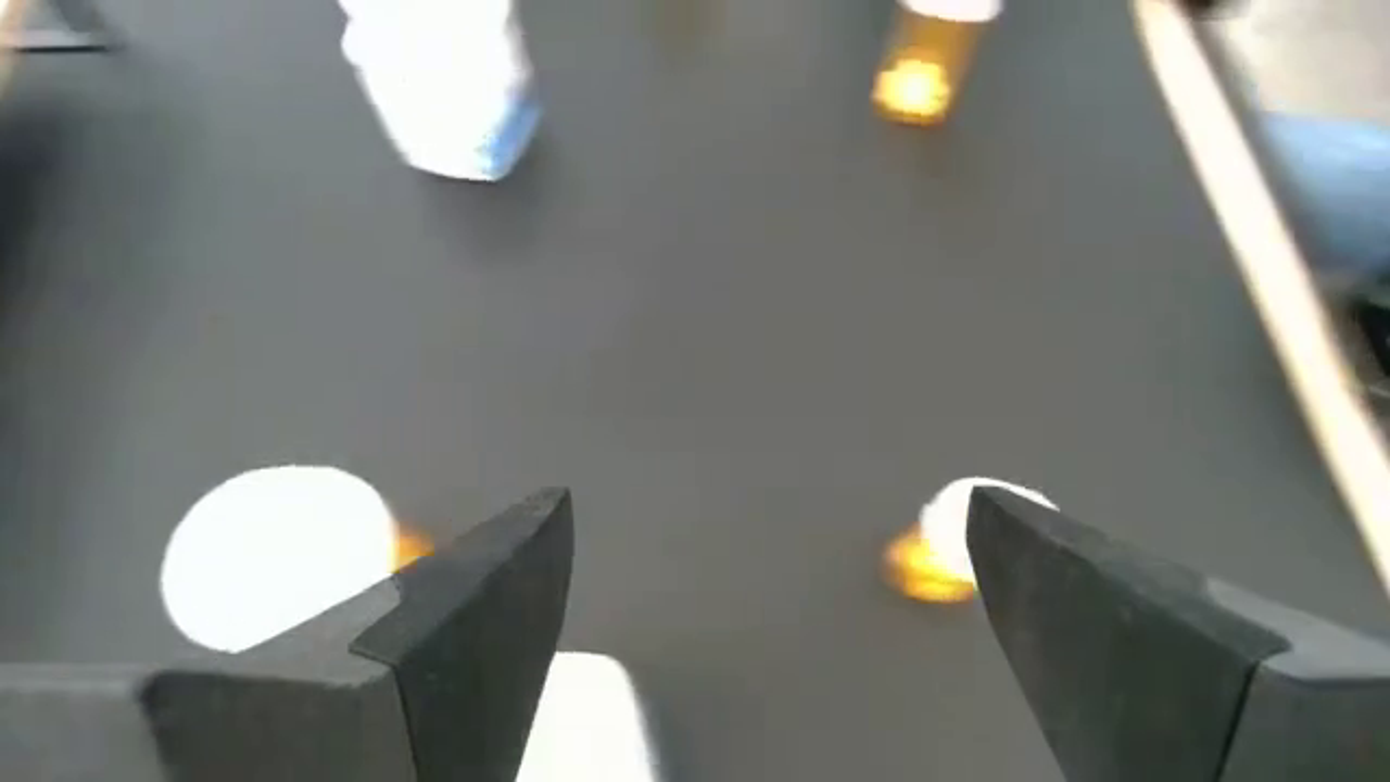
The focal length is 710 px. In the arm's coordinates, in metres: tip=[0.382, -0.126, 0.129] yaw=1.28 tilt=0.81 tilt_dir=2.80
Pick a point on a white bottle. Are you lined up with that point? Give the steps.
White bottle: at (437, 51)
Where the gripper would land if lowered vertically: (714, 639)
Gap right in the image ≈ -0.100 m
Gap up in the image ≈ 0.187 m
Image right, in the arm's axes = (cos(yaw), sin(yaw)) = (cos(1.28), sin(1.28)) = (0.287, 0.958)
Image up, in the arm's axes = (-sin(yaw), cos(yaw)) = (-0.958, 0.287)
Move = gap right × image right + gap up × image up = -0.100 × (0.287, 0.958) + 0.187 × (-0.958, 0.287) = (-0.208, -0.042) m
New position = tip + move = (0.382, -0.126) + (-0.208, -0.042) = (0.174, -0.168) m
Length of the move = √((-0.208)² + (-0.042)²) = 0.212 m
Lined up (within 0.02 m)? 0.212 ≥ 0.02, so no
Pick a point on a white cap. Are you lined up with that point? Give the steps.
White cap: at (283, 544)
Where the gripper would land if lowered vertically: (714, 639)
Gap right in the image ≈ -0.111 m
Gap up in the image ≈ 0.014 m
Image right, in the arm's axes = (cos(yaw), sin(yaw)) = (cos(1.28), sin(1.28)) = (0.287, 0.958)
Image up, in the arm's axes = (-sin(yaw), cos(yaw)) = (-0.958, 0.287)
Move = gap right × image right + gap up × image up = -0.111 × (0.287, 0.958) + 0.014 × (-0.958, 0.287) = (-0.045, -0.102) m
New position = tip + move = (0.382, -0.126) + (-0.045, -0.102) = (0.337, -0.228) m
Length of the move = √((-0.045)² + (-0.102)²) = 0.111 m
Lined up (within 0.02 m)? 0.111 ≥ 0.02, so no
